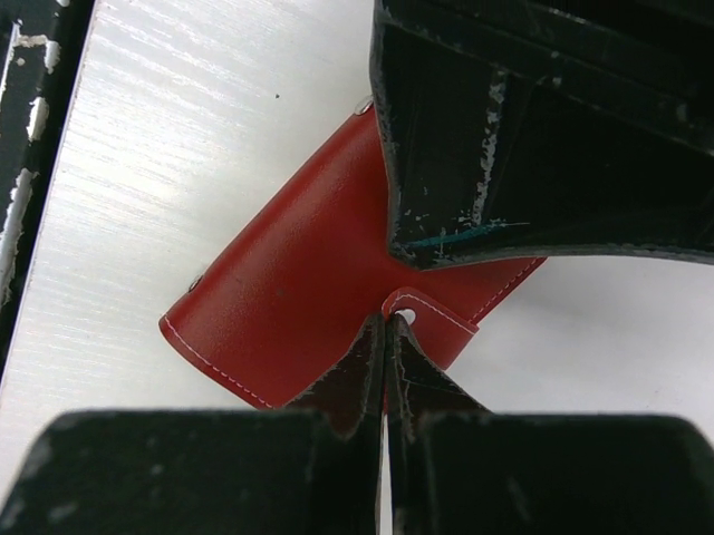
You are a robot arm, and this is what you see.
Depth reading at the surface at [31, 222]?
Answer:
About 141 mm
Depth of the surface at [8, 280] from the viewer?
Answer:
About 144 mm
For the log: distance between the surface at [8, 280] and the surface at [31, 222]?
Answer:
About 19 mm
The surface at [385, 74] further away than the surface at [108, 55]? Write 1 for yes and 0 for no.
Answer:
0
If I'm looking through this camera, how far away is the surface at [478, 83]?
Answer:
About 78 mm
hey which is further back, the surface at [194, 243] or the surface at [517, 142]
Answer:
The surface at [194, 243]
